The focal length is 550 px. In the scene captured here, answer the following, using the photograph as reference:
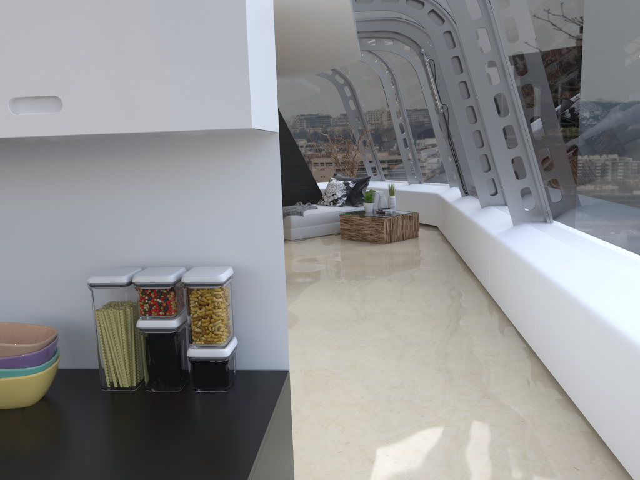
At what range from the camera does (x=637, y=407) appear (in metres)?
2.28

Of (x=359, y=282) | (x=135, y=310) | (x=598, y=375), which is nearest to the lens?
(x=135, y=310)

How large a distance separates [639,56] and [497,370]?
203cm

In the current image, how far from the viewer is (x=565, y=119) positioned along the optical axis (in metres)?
3.86

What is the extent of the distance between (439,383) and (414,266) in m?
3.45

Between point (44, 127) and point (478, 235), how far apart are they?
514 cm

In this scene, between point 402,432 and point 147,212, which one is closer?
point 147,212

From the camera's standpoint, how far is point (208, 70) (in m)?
1.13

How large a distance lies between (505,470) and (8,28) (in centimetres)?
251

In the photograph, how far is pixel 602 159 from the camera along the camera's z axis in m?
3.43

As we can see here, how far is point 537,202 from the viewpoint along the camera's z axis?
5102 mm

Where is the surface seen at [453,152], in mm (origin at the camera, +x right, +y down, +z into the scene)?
(1946, -1281, 8085)

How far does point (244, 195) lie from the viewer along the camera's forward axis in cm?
152

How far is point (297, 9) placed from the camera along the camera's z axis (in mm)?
5711

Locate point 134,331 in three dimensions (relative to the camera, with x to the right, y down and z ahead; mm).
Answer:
(-490, 242, 1462)

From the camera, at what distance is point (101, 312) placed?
1.44 metres

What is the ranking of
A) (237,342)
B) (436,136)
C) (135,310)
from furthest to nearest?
(436,136) → (237,342) → (135,310)

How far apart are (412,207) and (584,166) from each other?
21.8ft

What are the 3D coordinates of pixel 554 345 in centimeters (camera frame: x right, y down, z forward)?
(142, 64, 336)

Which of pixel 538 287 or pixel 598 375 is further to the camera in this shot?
pixel 538 287

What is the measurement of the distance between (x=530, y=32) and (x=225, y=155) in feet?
10.9

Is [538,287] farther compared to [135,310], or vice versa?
[538,287]

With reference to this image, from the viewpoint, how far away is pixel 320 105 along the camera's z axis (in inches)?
464
